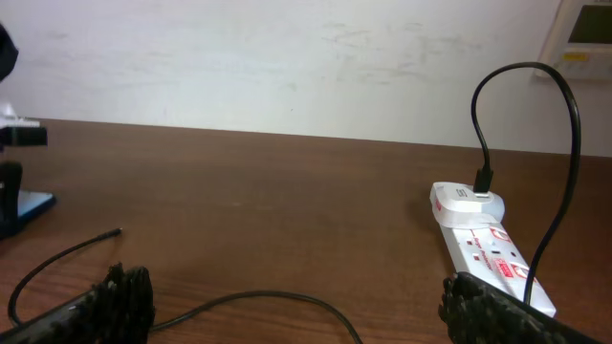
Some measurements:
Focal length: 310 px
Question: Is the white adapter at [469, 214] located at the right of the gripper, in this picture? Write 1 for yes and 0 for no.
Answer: 1

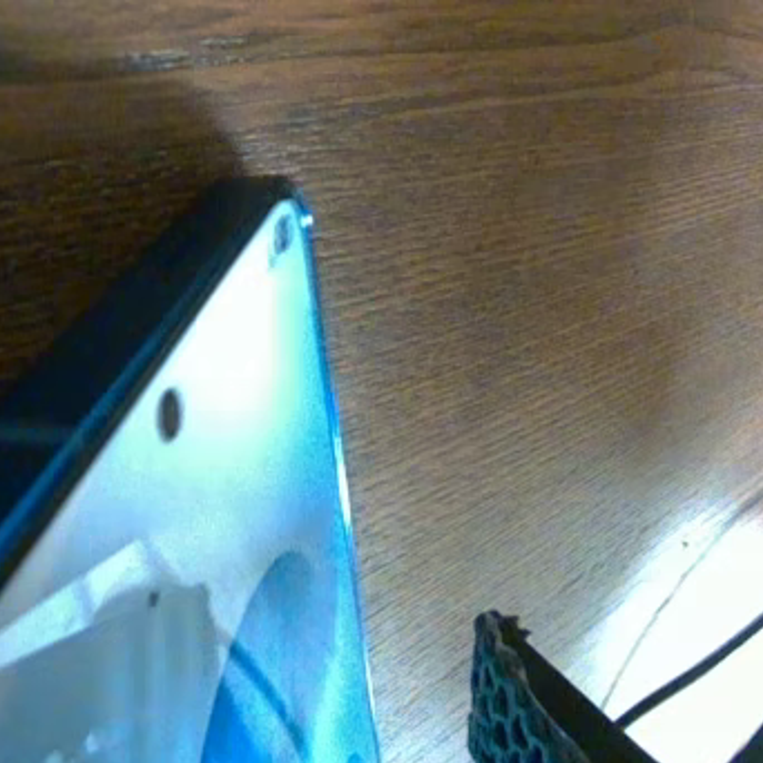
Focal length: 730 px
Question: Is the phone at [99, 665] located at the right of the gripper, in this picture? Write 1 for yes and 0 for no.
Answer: 0

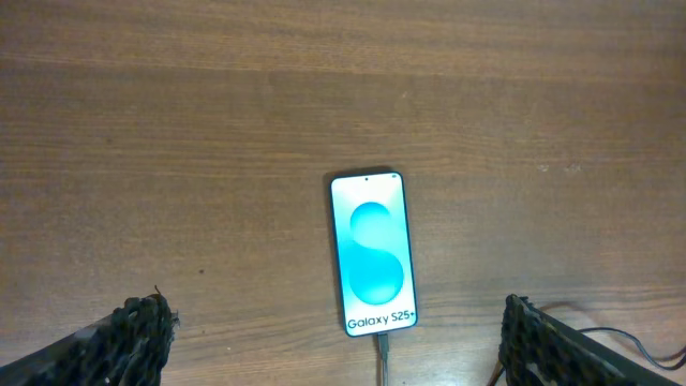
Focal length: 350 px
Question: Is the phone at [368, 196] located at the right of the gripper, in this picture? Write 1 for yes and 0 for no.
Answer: 1

